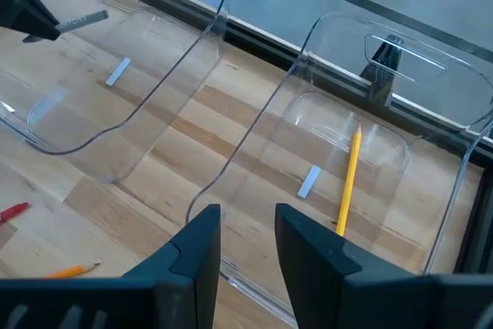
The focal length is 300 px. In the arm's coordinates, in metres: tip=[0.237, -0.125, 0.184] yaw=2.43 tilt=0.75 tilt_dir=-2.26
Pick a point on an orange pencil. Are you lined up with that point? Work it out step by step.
Orange pencil: at (78, 270)
Spot straight below the gripper: (238, 261)
Gap right in the image: about -0.157 m
Gap up in the image: about -0.010 m
Image right, in the arm's axes = (cos(yaw), sin(yaw)) = (cos(2.43), sin(2.43)) = (-0.757, 0.653)
Image up, in the arm's axes = (-sin(yaw), cos(yaw)) = (-0.653, -0.757)
Move = gap right * image right + gap up * image up = -0.157 * (-0.757, 0.653) + (-0.010) * (-0.653, -0.757) = (0.125, -0.095) m
Target = tip + move = (0.237, -0.125) + (0.125, -0.095) = (0.362, -0.220) m
Distance to move = sqrt(0.125^2 + (-0.095)^2) = 0.157 m
Lined up (within 0.02 m)? 0.157 >= 0.02, so no
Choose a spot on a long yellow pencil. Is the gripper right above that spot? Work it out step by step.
Long yellow pencil: at (348, 190)
Spot straight below the gripper: (238, 261)
Gap right in the image: about 0.120 m
Gap up in the image: about 0.073 m
Image right, in the arm's axes = (cos(yaw), sin(yaw)) = (cos(2.43), sin(2.43)) = (-0.757, 0.653)
Image up, in the arm's axes = (-sin(yaw), cos(yaw)) = (-0.653, -0.757)
Move = gap right * image right + gap up * image up = 0.120 * (-0.757, 0.653) + 0.073 * (-0.653, -0.757) = (-0.139, 0.023) m
Target = tip + move = (0.237, -0.125) + (-0.139, 0.023) = (0.098, -0.102) m
Distance to move = sqrt((-0.139)^2 + 0.023^2) = 0.141 m
Lined up (within 0.02 m)? 0.141 >= 0.02, so no
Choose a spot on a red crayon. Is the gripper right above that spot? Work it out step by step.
Red crayon: at (1, 218)
Spot straight below the gripper: (238, 261)
Gap right in the image: about -0.242 m
Gap up in the image: about 0.039 m
Image right, in the arm's axes = (cos(yaw), sin(yaw)) = (cos(2.43), sin(2.43)) = (-0.757, 0.653)
Image up, in the arm's axes = (-sin(yaw), cos(yaw)) = (-0.653, -0.757)
Move = gap right * image right + gap up * image up = -0.242 * (-0.757, 0.653) + 0.039 * (-0.653, -0.757) = (0.158, -0.188) m
Target = tip + move = (0.237, -0.125) + (0.158, -0.188) = (0.395, -0.313) m
Distance to move = sqrt(0.158^2 + (-0.188)^2) = 0.246 m
Lined up (within 0.02 m)? 0.246 >= 0.02, so no
